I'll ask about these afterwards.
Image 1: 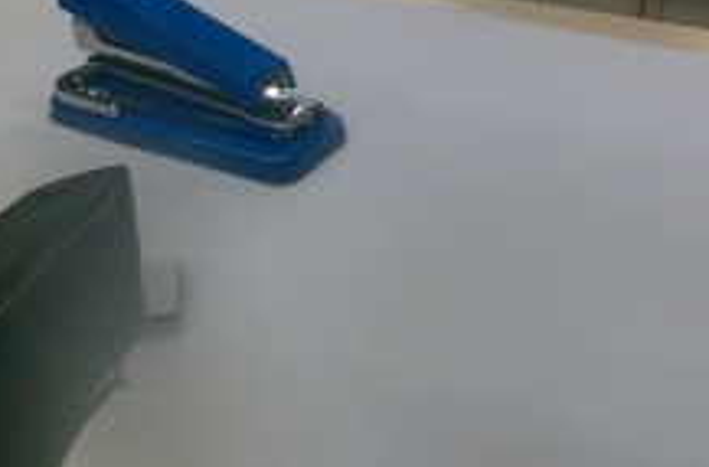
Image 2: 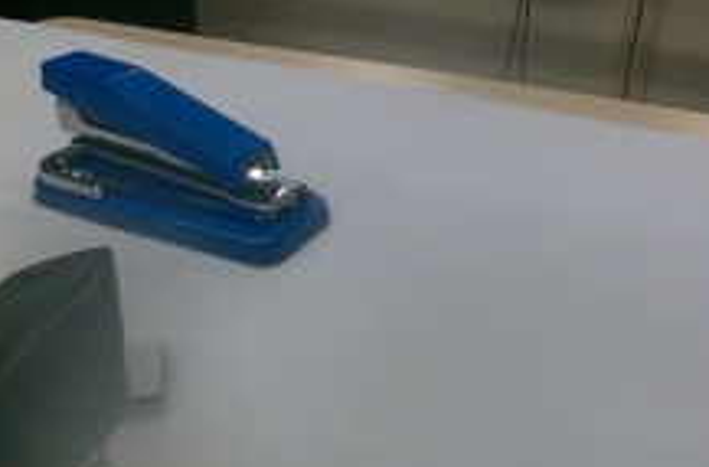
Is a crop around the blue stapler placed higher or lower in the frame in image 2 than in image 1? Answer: lower
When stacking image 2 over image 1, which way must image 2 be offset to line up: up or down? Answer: up
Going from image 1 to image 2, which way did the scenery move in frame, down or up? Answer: down
